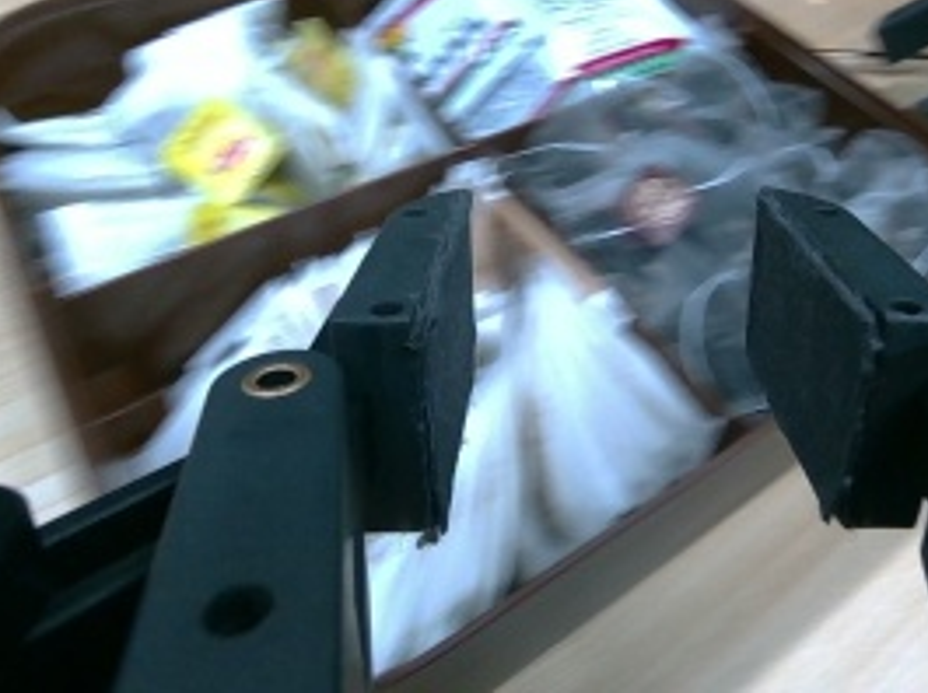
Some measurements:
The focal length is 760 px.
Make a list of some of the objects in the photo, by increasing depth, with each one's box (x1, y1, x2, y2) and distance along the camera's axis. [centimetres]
white plastic bag: [368, 350, 525, 672], 15.6 cm
white plastic bag: [511, 266, 721, 578], 17.6 cm
white printed packet: [35, 196, 200, 294], 20.6 cm
yellow packet: [189, 203, 287, 245], 22.3 cm
white printed packet: [238, 70, 357, 200], 23.5 cm
yellow packet: [161, 98, 287, 203], 23.8 cm
white printed packet: [340, 32, 452, 178], 25.2 cm
yellow packet: [287, 18, 357, 108], 27.1 cm

